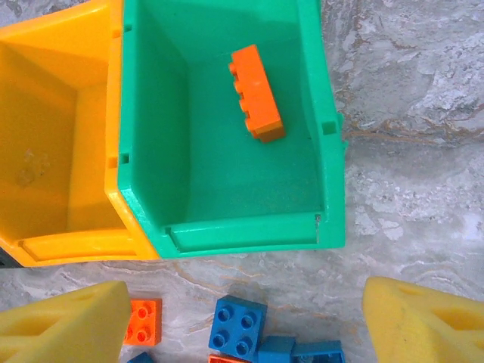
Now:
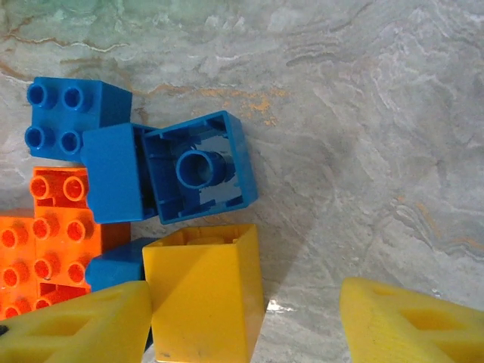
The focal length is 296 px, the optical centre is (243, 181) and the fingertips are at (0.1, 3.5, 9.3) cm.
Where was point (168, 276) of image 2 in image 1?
out of view
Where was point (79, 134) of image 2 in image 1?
[249, 346]
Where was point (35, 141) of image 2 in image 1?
[218, 344]
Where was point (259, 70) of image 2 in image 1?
[350, 308]
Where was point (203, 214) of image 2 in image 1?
out of view
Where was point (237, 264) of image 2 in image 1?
out of view
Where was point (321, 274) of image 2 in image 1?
out of view
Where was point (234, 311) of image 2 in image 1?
out of view
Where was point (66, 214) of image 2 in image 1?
out of view
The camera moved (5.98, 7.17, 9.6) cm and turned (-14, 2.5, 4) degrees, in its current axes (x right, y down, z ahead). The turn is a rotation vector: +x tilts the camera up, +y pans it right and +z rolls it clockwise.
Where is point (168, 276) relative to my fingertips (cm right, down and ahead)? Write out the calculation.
Match in image 1: out of view, so can't triangulate
Depth by eye ≈ 9.2 cm
Right of the camera = (x − centre x) × depth / focal length = (168 − 243) × 9.2 / 296 = -2.3 cm
Down from the camera = (y − centre y) × depth / focal length = (276 − 181) × 9.2 / 296 = 3.0 cm
Offset = (right, down, depth) − fingertips = (-2.3, 3.0, 9.2) − (0.1, 3.5, 9.3) = (-2.4, -0.5, -0.1) cm
If I closed now, would that point be between the fingertips? maybe
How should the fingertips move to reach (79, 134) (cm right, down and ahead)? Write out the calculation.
Match in image 1: (249, 346)
Lens distortion: small
Without the rotation = (249, 346) rotated by (14, -2.5, -4) degrees = (244, 261)
Shift in x = 244 − 79 = 165 px
Pixels from centre = 244 − 243 = 1 px
Depth = (focal length × move right − pixels from centre × move ahead) / shift = (296 × 5.98 − 1 × 9.6) / 165 = (1770.08 − 9.6) / 165 = 1760.48 / 165 = 10.7 cm
Right of the camera = (x − centre x) × depth / focal length = (79 − 243) × 10.7 / 296 = -5.9 cm
Down from the camera = (y − centre y) × depth / focal length = (134 − 181) × 10.7 / 296 = -1.7 cm
Offset = (right, down, depth) − fingertips = (-5.9, -1.7, 10.7) − (0.1, 3.5, 9.3) = (-6.0, -5.2, 1.4) cm
If I closed now, would that point be between the fingertips? no
